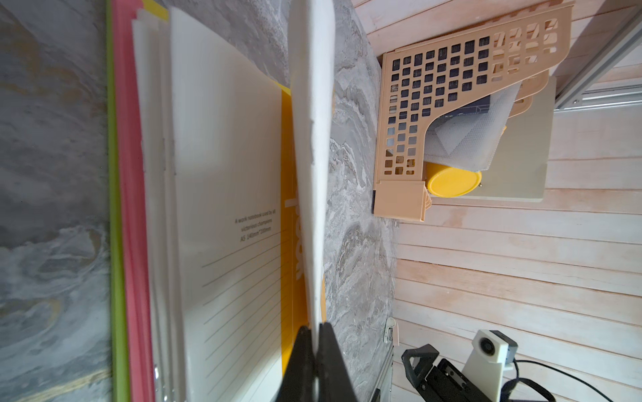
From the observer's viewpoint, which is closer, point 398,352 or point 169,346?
point 169,346

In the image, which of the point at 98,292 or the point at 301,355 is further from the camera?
the point at 98,292

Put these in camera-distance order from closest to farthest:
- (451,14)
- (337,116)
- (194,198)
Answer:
(194,198) → (337,116) → (451,14)

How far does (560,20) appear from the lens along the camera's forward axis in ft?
1.09

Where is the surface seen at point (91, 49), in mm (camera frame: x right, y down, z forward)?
(-93, -61, 93)

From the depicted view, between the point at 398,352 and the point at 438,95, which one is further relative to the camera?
the point at 398,352

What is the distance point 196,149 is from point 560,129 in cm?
88.4

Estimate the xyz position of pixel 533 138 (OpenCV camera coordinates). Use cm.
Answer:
(45.2, -12.9, 46.3)

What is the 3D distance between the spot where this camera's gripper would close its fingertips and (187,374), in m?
0.06

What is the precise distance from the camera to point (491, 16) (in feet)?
1.22

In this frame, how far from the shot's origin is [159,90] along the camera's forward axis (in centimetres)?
8.6

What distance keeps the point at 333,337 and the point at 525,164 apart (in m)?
0.60

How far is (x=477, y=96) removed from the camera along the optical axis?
380 mm

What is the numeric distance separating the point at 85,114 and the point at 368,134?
1.251 feet

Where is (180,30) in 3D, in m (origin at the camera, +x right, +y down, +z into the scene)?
(-0.049, -0.060, 0.082)

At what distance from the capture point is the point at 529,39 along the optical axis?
13.75 inches

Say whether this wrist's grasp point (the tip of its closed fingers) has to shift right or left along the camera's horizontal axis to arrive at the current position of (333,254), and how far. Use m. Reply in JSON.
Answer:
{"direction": "right", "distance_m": 0.025}

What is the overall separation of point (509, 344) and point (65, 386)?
0.44 metres

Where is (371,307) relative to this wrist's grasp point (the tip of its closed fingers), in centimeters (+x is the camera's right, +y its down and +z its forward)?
(12.7, 16.3, 40.8)

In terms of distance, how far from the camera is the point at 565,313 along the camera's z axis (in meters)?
0.59

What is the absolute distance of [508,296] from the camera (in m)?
0.64

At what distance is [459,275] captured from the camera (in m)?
0.70

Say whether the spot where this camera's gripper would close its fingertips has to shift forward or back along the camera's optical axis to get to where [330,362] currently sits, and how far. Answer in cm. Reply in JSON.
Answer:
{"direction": "back", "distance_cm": 2.5}

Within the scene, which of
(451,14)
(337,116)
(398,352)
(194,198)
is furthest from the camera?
(398,352)

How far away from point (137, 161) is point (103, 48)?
0.05m

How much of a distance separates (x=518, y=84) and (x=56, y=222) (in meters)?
0.55

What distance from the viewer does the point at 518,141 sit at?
47.7 centimetres
